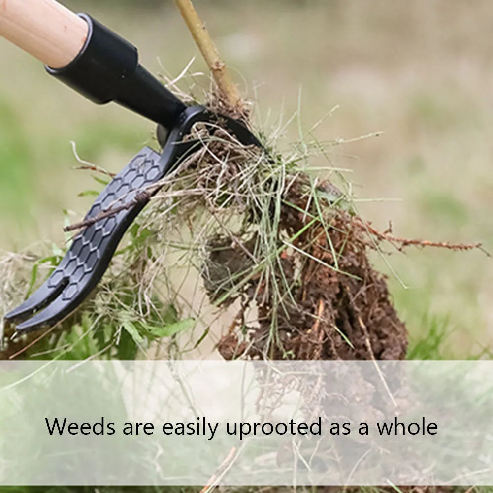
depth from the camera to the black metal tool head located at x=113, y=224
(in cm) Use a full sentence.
The scene depth at the black metal tool head located at x=113, y=224 is 48.5 cm.
